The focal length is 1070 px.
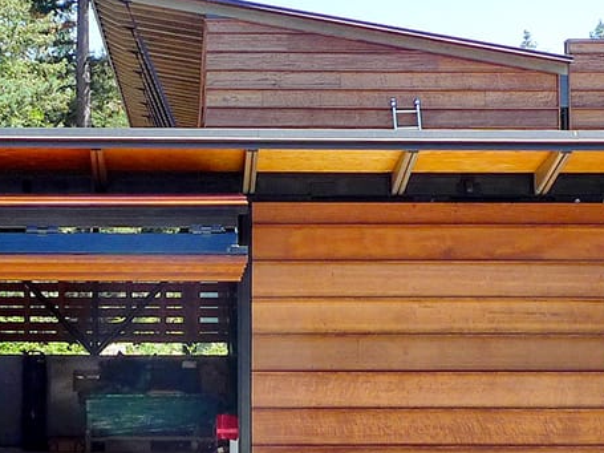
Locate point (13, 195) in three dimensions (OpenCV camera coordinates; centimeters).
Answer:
(-203, -22, 743)

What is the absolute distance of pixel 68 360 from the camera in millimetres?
12795

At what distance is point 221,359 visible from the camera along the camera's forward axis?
41.8 feet

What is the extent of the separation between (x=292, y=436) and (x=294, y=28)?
415 cm

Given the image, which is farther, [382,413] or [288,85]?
[288,85]

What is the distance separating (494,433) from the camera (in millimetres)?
7722

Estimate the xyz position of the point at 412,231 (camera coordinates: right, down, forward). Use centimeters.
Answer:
(79, 4, 778)

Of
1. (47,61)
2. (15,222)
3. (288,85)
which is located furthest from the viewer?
(47,61)

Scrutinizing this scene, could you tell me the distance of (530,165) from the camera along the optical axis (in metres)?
7.70

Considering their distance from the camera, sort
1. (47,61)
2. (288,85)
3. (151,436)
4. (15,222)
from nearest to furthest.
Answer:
(15,222)
(288,85)
(151,436)
(47,61)

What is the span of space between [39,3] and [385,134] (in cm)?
2093

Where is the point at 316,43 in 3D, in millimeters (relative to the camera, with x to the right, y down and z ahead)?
(134, -1727, 10107)

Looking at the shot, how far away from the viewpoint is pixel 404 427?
7.68 meters

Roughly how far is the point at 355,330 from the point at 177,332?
6603mm

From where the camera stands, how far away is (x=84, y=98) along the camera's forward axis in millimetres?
25811

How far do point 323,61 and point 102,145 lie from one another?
3.78 metres

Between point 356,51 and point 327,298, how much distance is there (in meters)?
3.28

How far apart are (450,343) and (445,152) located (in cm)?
146

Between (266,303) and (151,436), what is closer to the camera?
(266,303)

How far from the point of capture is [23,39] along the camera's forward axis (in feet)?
74.7

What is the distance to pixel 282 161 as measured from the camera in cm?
747

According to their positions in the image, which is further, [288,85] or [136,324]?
[136,324]

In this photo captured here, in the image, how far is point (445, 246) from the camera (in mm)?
7800
